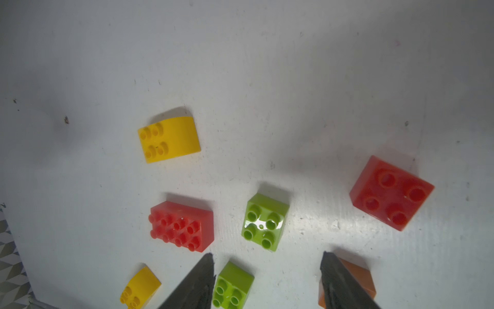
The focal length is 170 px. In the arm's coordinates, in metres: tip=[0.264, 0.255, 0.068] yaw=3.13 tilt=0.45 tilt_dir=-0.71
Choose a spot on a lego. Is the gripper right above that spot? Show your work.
Lego: pixel (264, 222)
Where the gripper would land: (280, 221)
Gap right in the picture ≈ -0.012 m
Gap up in the picture ≈ -0.004 m
Picture right, in the arm's axes = (cos(yaw), sin(yaw)) = (cos(3.13), sin(3.13)) = (-1.000, 0.012)
Picture up, in the arm's axes = (-sin(yaw), cos(yaw)) = (-0.012, -1.000)
Move = gap right × picture right + gap up × picture up = -0.012 × (-1.000, 0.012) + (-0.004) × (-0.012, -1.000) = (0.012, 0.004) m
Goal = tip + move = (0.264, 0.255) + (0.012, 0.004) = (0.276, 0.259) m
Length of the move = √(0.012² + 0.004²) = 0.013 m
Lined up (within 0.02 m)? 0.013 < 0.02, so yes
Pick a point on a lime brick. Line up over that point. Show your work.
Lime brick: pixel (231, 286)
Where the gripper would land: (280, 221)
Gap right in the picture ≈ -0.043 m
Gap up in the picture ≈ -0.071 m
Picture right, in the arm's axes = (cos(yaw), sin(yaw)) = (cos(3.13), sin(3.13)) = (-1.000, 0.012)
Picture up, in the arm's axes = (-sin(yaw), cos(yaw)) = (-0.012, -1.000)
Move = gap right × picture right + gap up × picture up = -0.043 × (-1.000, 0.012) + (-0.071) × (-0.012, -1.000) = (0.044, 0.070) m
Goal = tip + move = (0.264, 0.255) + (0.044, 0.070) = (0.308, 0.325) m
Length of the move = √(0.044² + 0.070²) = 0.083 m
Lined up already (within 0.02 m)? 0.083 ≥ 0.02, so no
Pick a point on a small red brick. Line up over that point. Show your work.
Small red brick: pixel (391, 192)
Where the gripper would land: (280, 221)
Gap right in the picture ≈ 0.066 m
Gap up in the picture ≈ 0.032 m
Picture right, in the arm's axes = (cos(yaw), sin(yaw)) = (cos(3.13), sin(3.13)) = (-1.000, 0.012)
Picture up, in the arm's axes = (-sin(yaw), cos(yaw)) = (-0.012, -1.000)
Move = gap right × picture right + gap up × picture up = 0.066 × (-1.000, 0.012) + 0.032 × (-0.012, -1.000) = (-0.066, -0.031) m
Goal = tip + move = (0.264, 0.255) + (-0.066, -0.031) = (0.198, 0.224) m
Length of the move = √((-0.066)² + (-0.031)²) = 0.073 m
Lined up already (within 0.02 m)? 0.073 ≥ 0.02, so no
